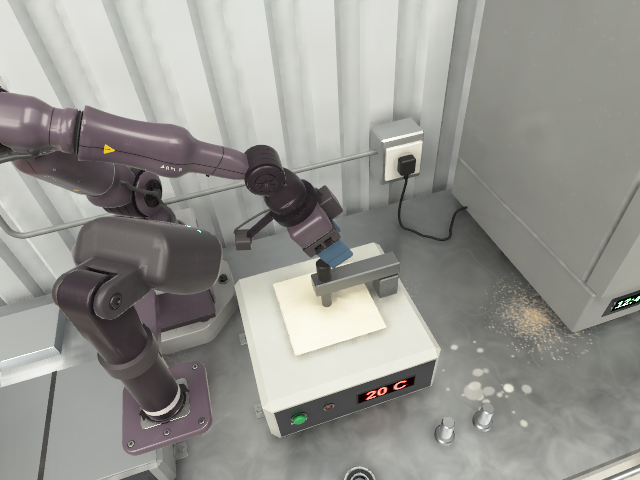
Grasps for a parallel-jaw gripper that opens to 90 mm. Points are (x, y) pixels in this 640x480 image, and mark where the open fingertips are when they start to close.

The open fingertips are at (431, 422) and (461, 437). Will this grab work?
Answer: Yes

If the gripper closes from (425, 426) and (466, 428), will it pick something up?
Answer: Yes

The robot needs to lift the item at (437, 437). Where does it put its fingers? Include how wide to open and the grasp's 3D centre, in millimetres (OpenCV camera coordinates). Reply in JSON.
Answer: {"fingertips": [[430, 430], [461, 432]], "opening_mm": 49, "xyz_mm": [202, 307, 715]}

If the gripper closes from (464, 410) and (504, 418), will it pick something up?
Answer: Yes

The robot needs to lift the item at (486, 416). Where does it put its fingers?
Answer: [[471, 410], [496, 424]]

